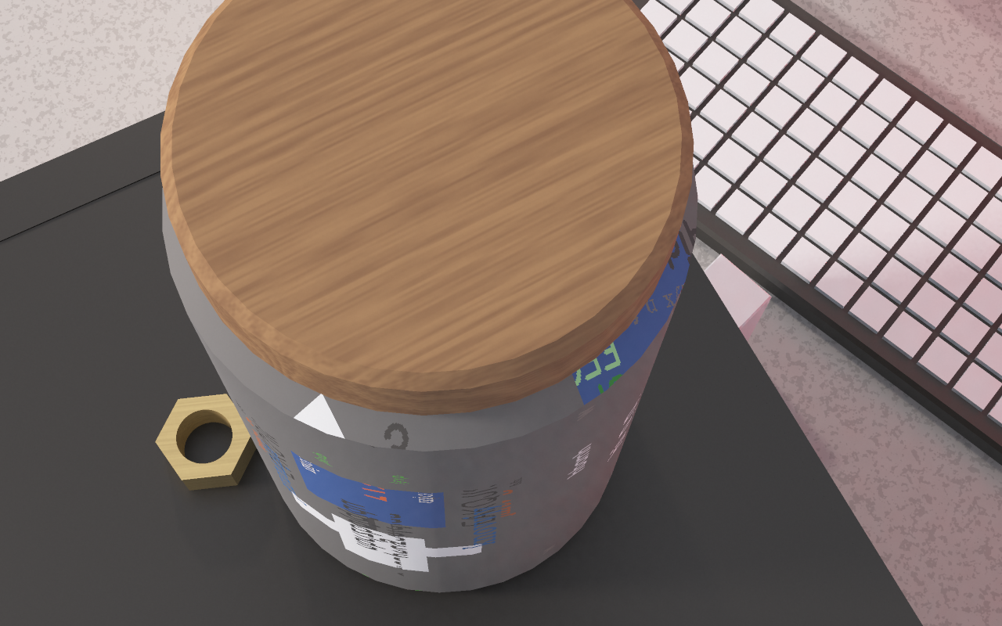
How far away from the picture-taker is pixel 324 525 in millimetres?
283

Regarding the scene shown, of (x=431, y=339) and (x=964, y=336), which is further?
(x=964, y=336)

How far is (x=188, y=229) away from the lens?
0.641ft

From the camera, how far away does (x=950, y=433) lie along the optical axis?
2.119ft

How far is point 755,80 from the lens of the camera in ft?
2.264

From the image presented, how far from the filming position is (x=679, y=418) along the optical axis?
0.338m

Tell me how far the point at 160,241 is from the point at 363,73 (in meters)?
0.161

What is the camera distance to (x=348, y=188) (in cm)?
19.8

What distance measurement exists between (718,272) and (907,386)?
0.113 meters

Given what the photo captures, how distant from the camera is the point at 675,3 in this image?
0.705 m

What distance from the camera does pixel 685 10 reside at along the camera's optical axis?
0.707 meters

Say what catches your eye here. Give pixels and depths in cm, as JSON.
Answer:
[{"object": "nut", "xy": [192, 419], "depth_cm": 32.9}]

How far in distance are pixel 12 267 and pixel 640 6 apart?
43.0cm

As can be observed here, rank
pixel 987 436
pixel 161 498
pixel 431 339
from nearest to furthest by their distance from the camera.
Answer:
pixel 431 339
pixel 161 498
pixel 987 436

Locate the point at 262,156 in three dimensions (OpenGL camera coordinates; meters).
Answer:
(-0.034, 0.022, -0.200)

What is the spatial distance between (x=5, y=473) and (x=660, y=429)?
6.04 inches

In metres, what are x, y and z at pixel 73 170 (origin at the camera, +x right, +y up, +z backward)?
(-0.108, 0.036, -0.357)

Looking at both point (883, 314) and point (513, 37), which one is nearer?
point (513, 37)
